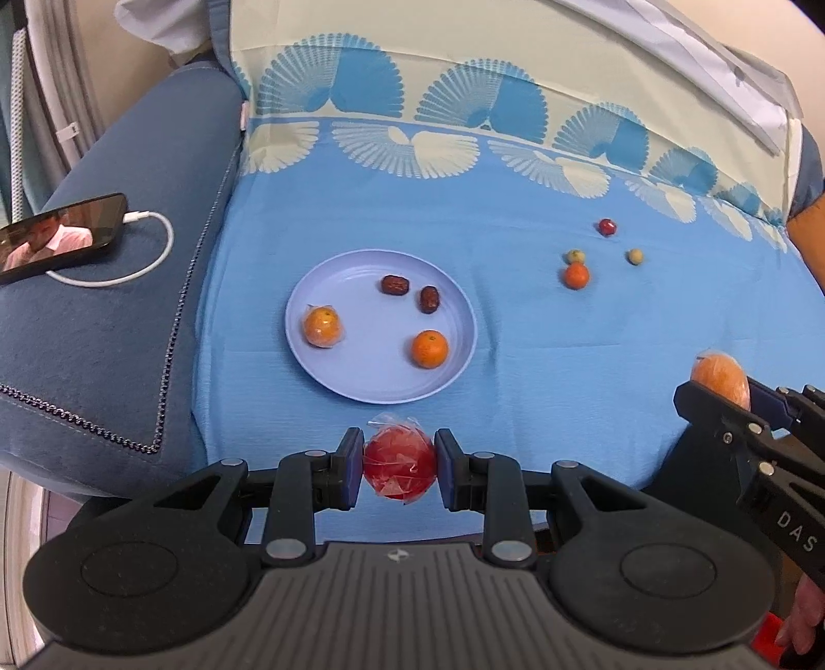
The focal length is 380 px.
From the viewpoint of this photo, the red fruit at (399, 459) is 13.3 centimetres away.
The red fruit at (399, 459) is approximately 2.8 centimetres in width.
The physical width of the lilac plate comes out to 20.3 centimetres.
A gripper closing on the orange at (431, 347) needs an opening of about 3.8 centimetres.
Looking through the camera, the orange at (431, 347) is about 38.3 centimetres away.
